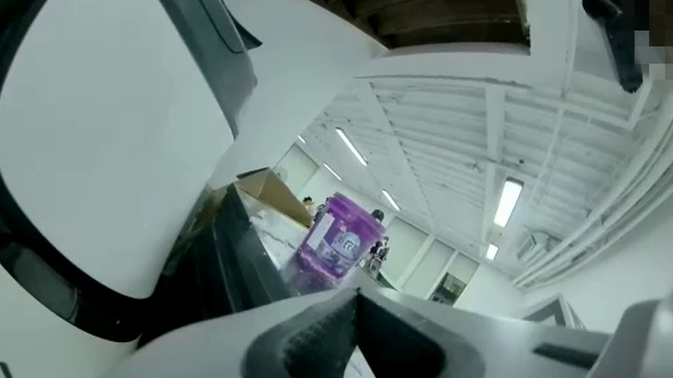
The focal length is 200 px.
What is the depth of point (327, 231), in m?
0.43
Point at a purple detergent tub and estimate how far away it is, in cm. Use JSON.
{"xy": [345, 232], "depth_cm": 42.1}
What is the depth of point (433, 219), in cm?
490.4
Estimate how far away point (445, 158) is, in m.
2.85
